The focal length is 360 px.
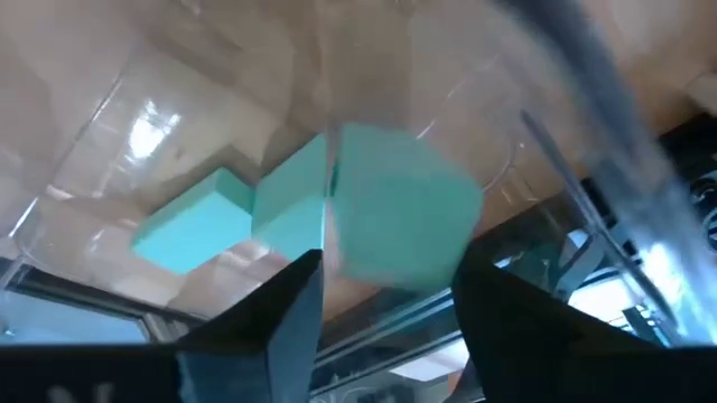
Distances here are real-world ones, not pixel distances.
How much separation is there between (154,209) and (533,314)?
17.9 cm

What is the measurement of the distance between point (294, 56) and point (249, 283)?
0.501 ft

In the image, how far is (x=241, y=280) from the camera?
229mm

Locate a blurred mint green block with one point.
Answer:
(404, 213)

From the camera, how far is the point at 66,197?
0.563 ft

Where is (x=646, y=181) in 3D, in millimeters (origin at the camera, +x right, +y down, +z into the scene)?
(144, -10, 176)

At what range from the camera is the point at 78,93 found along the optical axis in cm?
13.7

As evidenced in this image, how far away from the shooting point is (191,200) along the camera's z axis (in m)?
0.159

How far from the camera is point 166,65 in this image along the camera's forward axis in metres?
0.132

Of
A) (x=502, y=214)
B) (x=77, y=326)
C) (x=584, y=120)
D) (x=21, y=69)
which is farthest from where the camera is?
(x=77, y=326)

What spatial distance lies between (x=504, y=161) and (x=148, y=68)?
0.158m

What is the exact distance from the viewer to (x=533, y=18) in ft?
0.412

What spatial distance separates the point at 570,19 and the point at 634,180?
0.096m

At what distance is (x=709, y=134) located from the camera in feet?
0.511

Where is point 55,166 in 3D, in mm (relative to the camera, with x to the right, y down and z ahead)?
(-134, -16, 158)

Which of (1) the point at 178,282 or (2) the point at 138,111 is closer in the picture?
(2) the point at 138,111

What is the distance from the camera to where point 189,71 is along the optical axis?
0.439ft

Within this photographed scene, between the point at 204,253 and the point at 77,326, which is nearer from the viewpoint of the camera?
the point at 204,253
